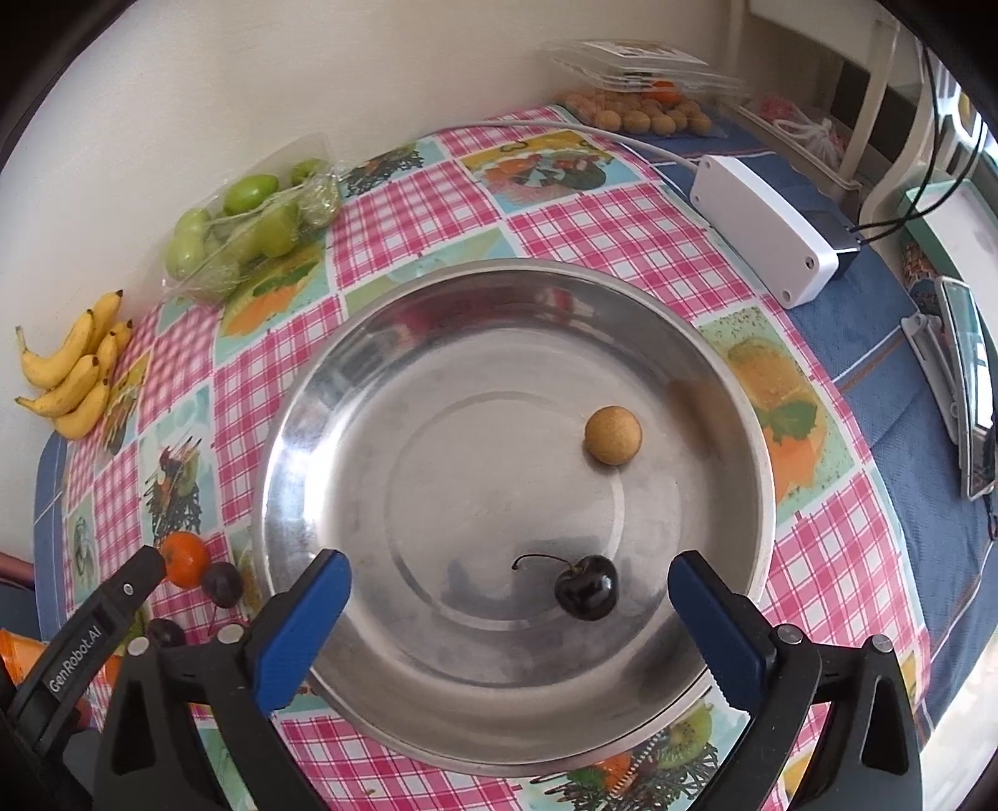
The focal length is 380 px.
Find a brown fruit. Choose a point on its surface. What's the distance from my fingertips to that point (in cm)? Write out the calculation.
Where the fingertips would meet: pixel (509, 545), depth ~ 12.9 cm
Brown fruit: pixel (611, 429), depth ~ 16.0 cm
Forward = object depth - fingertip depth = 16.0 - 12.9 = 3.1 cm
Right of the fingertips ~ 4.4 cm
Down from the fingertips ~ -4.1 cm
Distance = sqrt(forward**2 + right**2 + down**2) = sqrt(3.1**2 + 4.4**2 + (-4.1)**2) = 6.8 cm
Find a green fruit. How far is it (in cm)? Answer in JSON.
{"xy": [247, 193], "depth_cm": 22.5}
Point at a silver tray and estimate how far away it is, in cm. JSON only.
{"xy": [424, 448], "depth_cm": 19.1}
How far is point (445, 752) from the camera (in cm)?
11.4
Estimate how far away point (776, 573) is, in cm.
14.4
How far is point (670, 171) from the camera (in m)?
0.239
